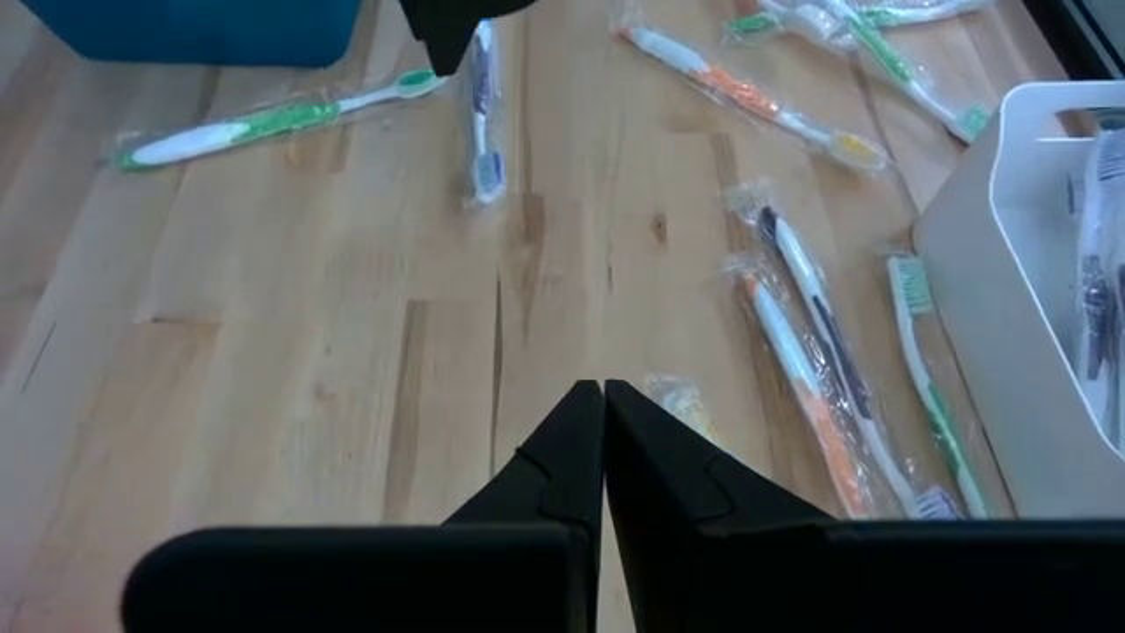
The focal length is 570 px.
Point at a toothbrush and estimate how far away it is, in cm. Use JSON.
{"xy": [849, 148], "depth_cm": 31.0}
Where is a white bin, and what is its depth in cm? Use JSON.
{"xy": [994, 229], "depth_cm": 23.7}
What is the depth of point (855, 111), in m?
0.34
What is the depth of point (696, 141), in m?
0.33
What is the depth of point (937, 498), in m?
0.22
